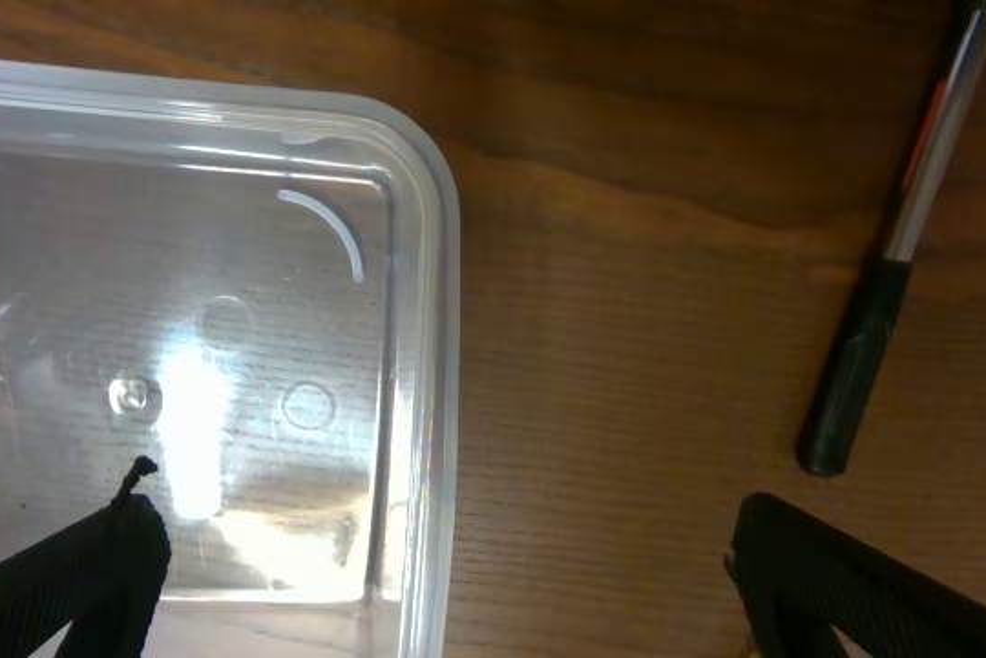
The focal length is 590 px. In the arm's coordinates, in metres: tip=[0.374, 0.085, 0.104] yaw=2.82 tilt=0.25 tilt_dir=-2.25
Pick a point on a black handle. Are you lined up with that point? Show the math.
Black handle: at (873, 309)
Going straight down, the gripper lands at: (415, 362)
Gap right in the image ≈ 0.161 m
Gap up in the image ≈ 0.020 m
Image right, in the arm's axes = (cos(yaw), sin(yaw)) = (cos(2.82), sin(2.82)) = (-0.949, 0.316)
Image up, in the arm's axes = (-sin(yaw), cos(yaw)) = (-0.316, -0.949)
Move = gap right × image right + gap up × image up = 0.161 × (-0.949, 0.316) + 0.020 × (-0.316, -0.949) = (-0.159, 0.032) m
Goal = tip + move = (0.374, 0.085) + (-0.159, 0.032) = (0.215, 0.117) m
Distance to move = √((-0.159)² + 0.032²) = 0.162 m
Lined up (within 0.02 m)? 0.162 ≥ 0.02, so no
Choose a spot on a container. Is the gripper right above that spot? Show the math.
Container: at (163, 256)
Going straight down, the gripper lands at: (415, 362)
Gap right in the image ≈ -0.083 m
Gap up in the image ≈ 0.038 m
Image right, in the arm's axes = (cos(yaw), sin(yaw)) = (cos(2.82), sin(2.82)) = (-0.949, 0.316)
Image up, in the arm's axes = (-sin(yaw), cos(yaw)) = (-0.316, -0.949)
Move = gap right × image right + gap up × image up = -0.083 × (-0.949, 0.316) + 0.038 × (-0.316, -0.949) = (0.067, -0.062) m
Goal = tip + move = (0.374, 0.085) + (0.067, -0.062) = (0.441, 0.023) m
Distance to move = √(0.067² + (-0.062)²) = 0.091 m
Lined up (within 0.02 m)? 0.091 ≥ 0.02, so no
